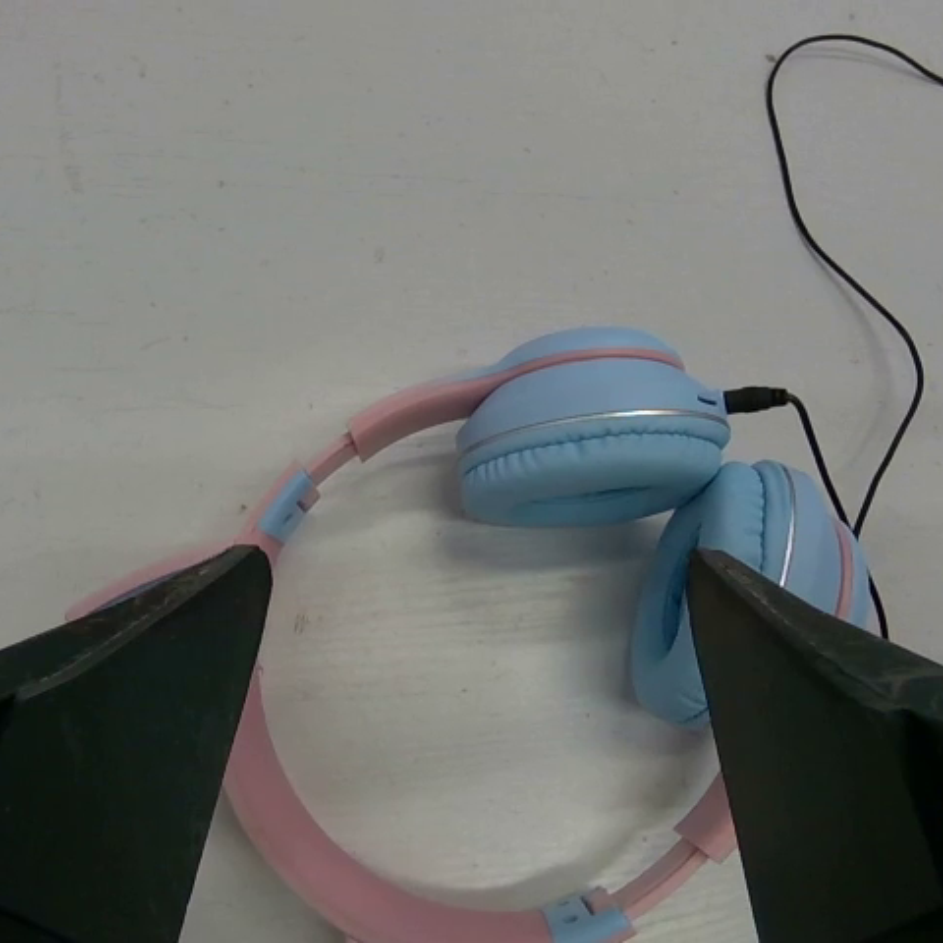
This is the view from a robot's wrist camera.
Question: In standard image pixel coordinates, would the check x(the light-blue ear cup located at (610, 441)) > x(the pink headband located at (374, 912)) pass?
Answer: yes

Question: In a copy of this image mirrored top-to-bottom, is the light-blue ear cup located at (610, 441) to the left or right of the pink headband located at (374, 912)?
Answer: right

